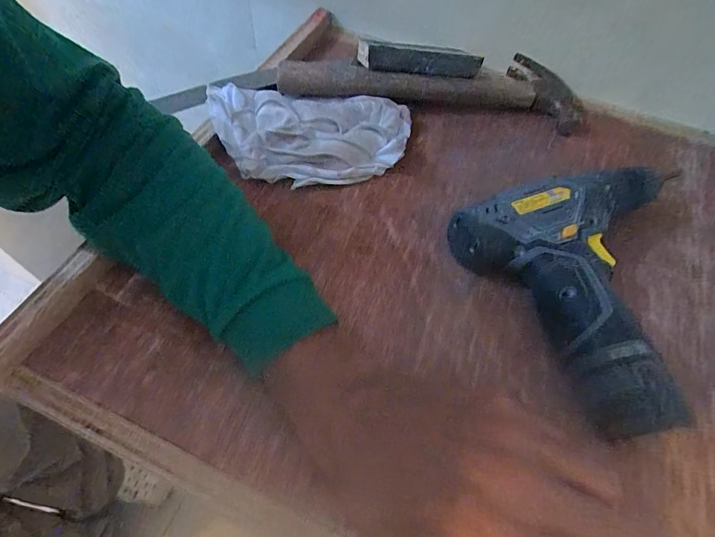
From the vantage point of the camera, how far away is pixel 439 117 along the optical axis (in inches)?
16.68

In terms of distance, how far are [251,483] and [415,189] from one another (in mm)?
276

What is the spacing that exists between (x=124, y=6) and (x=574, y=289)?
2.362ft

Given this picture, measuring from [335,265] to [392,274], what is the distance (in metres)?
0.047

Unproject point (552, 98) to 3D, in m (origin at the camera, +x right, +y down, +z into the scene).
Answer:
(0.216, -0.189, 0.440)

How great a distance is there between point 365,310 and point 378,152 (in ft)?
0.514

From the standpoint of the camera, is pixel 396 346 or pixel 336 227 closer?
pixel 396 346

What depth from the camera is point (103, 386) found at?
25.1 cm

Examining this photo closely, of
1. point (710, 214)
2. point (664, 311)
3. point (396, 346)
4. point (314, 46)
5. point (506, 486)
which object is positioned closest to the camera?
point (506, 486)

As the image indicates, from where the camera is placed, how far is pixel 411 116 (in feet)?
1.325

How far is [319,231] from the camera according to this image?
0.334 metres

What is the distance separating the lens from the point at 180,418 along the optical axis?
244 mm

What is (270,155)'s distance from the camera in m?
0.347

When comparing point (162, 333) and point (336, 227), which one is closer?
point (162, 333)

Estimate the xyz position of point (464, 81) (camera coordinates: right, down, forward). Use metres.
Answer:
(0.117, -0.205, 0.434)

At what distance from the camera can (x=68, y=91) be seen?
0.748 feet

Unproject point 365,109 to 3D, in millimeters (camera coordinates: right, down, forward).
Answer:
(8, -155, 383)

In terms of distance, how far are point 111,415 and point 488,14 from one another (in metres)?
0.613

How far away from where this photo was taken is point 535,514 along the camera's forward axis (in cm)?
16.9

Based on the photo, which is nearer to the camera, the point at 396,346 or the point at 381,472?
the point at 381,472

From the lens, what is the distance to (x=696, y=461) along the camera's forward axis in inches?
9.97

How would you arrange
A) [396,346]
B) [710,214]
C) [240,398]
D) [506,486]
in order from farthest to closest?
1. [710,214]
2. [396,346]
3. [240,398]
4. [506,486]

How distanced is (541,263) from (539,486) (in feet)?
0.538
